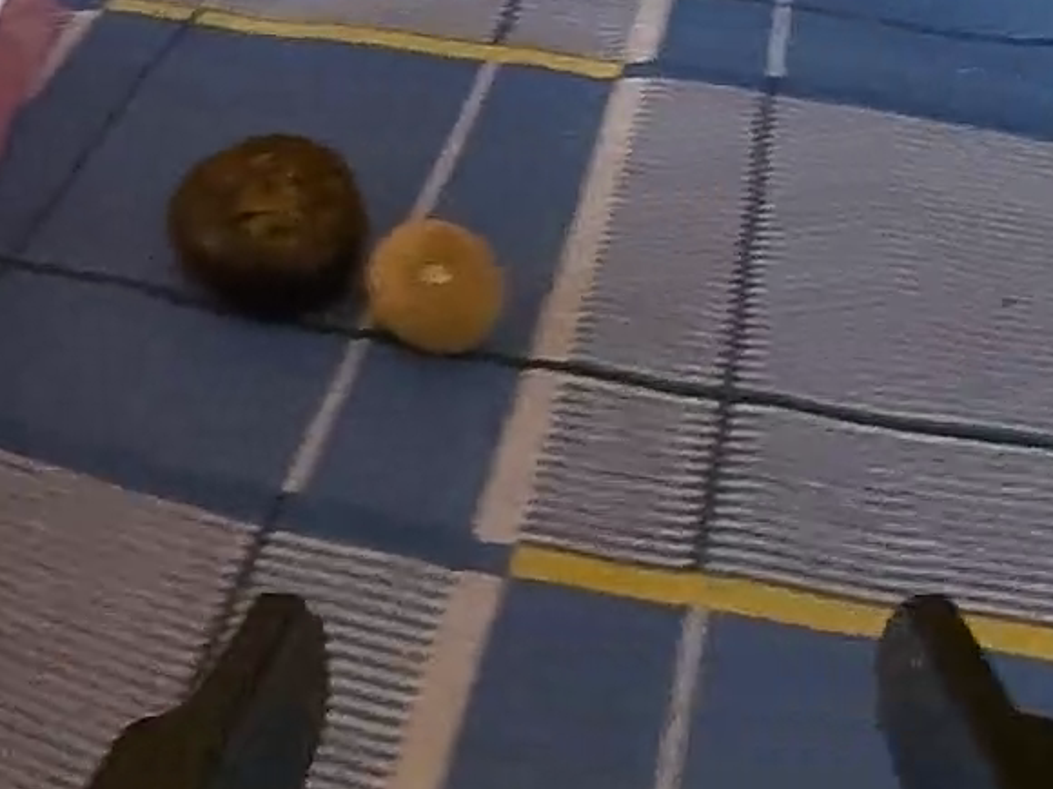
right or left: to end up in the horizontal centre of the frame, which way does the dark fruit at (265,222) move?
right
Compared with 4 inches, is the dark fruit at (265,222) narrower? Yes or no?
yes
